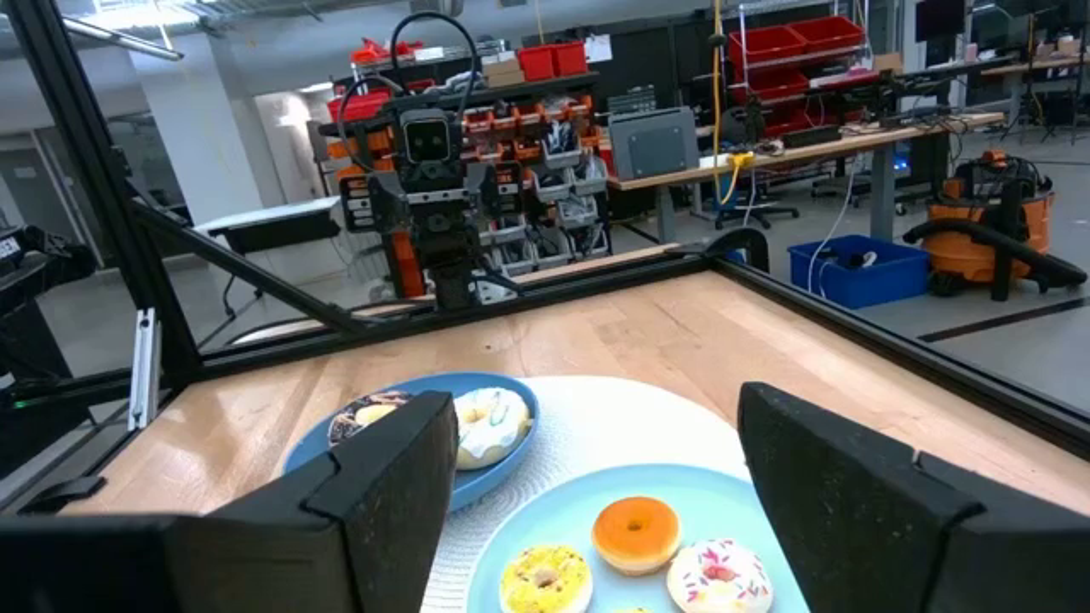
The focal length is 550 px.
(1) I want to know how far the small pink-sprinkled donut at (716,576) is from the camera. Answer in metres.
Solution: approximately 0.272m
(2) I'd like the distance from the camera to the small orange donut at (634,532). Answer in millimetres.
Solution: approximately 306mm
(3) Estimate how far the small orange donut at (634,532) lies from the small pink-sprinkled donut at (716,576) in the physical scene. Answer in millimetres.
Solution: approximately 50mm
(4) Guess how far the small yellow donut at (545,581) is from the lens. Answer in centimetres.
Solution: approximately 28.8cm
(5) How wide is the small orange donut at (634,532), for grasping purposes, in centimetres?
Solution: approximately 4.9cm
